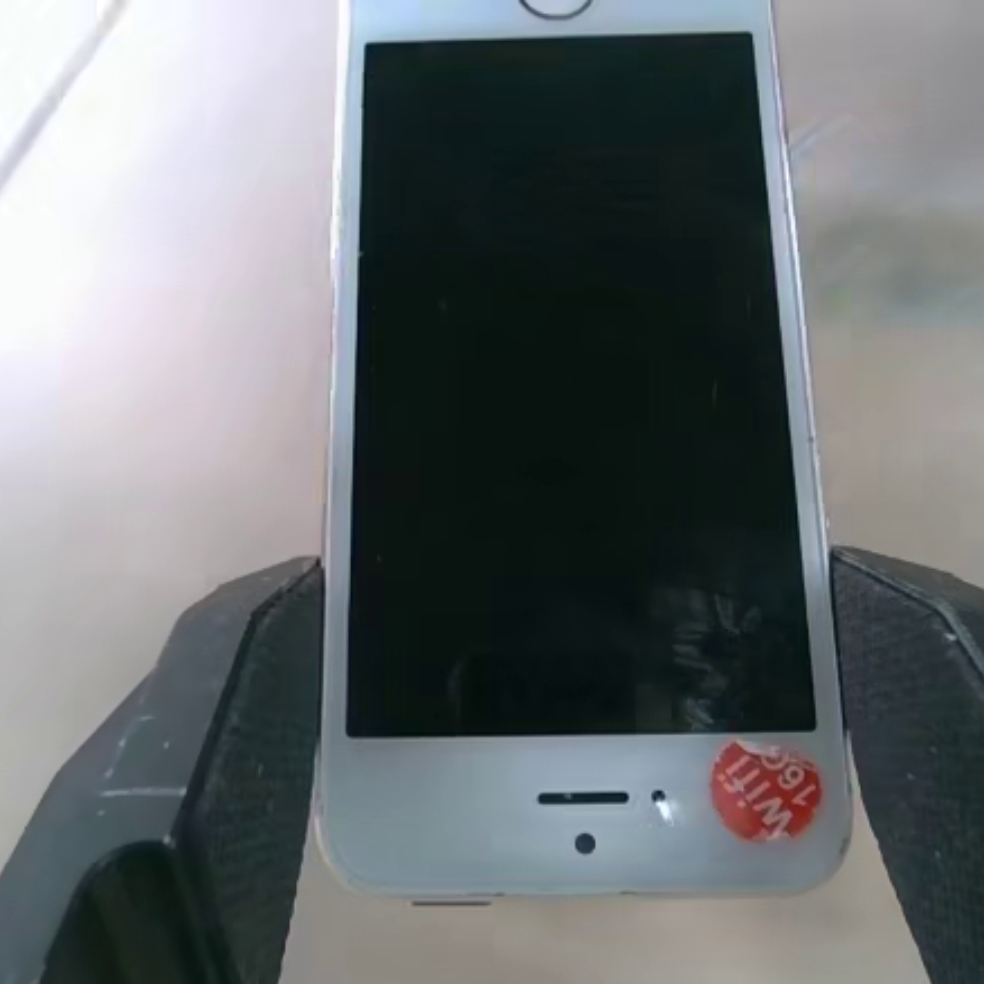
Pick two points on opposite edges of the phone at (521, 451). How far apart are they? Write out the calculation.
Physical size: about 5.8 cm
Edge pixels: (331, 451), (814, 451)
Size in pixels = 814 - 331 = 483 px
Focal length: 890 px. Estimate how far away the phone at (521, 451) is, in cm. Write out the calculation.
Distance from the camera = focal length * physical size / size in pixels = 890 * 5.8 / 483 = 10.7 cm
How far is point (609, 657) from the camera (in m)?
0.10
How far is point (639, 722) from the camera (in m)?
0.10
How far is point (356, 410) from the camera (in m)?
0.11
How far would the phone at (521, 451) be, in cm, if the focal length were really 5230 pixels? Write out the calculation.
Distance from the camera = focal length * physical size / size in pixels = 5230 * 5.8 / 483 = 62.8 cm
